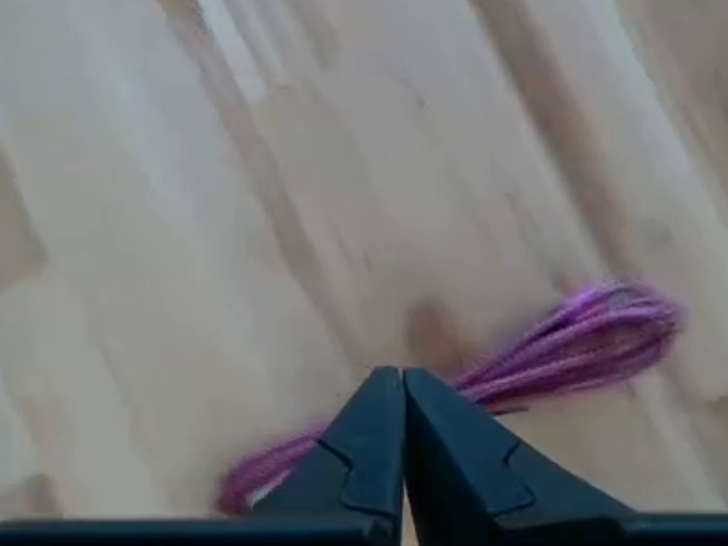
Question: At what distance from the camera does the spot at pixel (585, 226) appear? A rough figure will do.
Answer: That's 21 centimetres.

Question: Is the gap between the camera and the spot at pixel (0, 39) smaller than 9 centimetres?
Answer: no

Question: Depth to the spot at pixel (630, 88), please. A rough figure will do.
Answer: Approximately 21 centimetres.

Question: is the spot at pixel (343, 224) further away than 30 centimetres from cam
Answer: no

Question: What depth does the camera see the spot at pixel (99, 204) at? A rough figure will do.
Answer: Its depth is about 22 centimetres.

